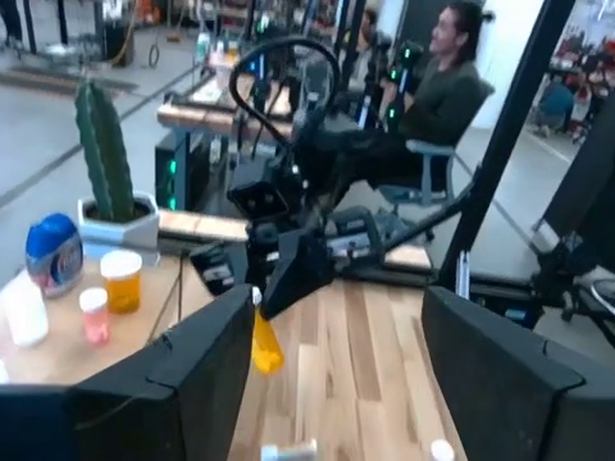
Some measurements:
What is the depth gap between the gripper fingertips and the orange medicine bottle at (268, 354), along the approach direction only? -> approx. 0.185 meters
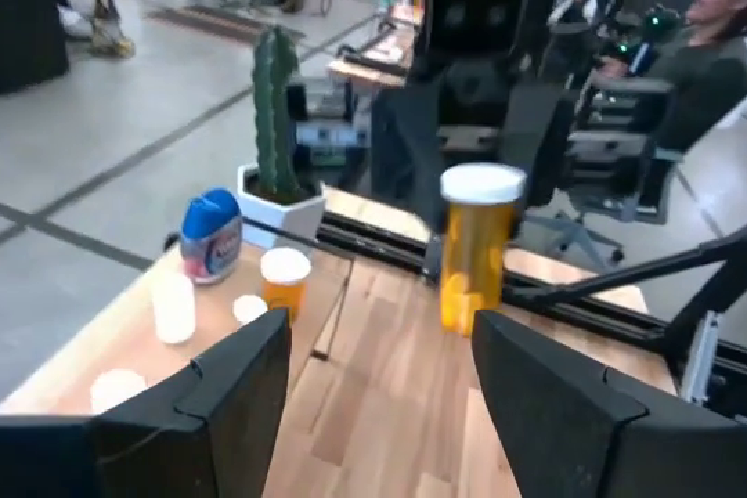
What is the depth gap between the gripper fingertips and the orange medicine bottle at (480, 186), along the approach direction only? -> approx. 0.054 meters
